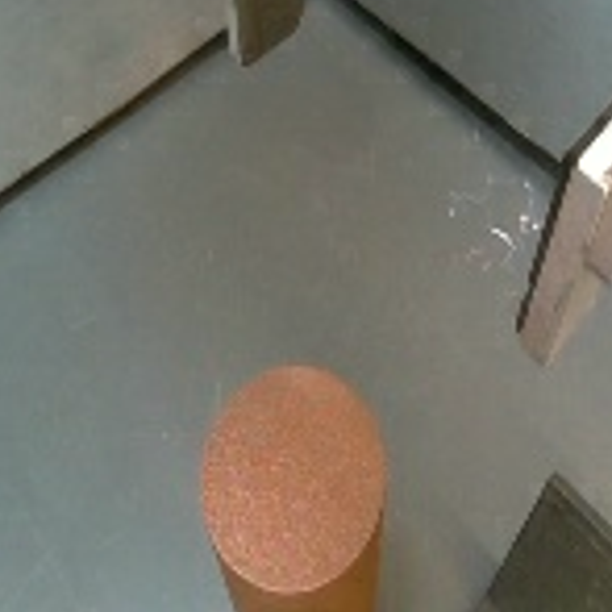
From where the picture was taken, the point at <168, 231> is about 30.9 cm away.
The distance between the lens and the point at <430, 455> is 25.1 cm.
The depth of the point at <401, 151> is 32.5 cm.
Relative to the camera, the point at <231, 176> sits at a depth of 32.3 cm.
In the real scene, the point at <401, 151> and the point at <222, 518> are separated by 21.9 cm, point to point.
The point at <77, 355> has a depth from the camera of 28.0 cm.
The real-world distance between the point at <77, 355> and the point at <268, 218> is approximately 9.6 cm.
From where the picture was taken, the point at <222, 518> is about 13.8 cm away.
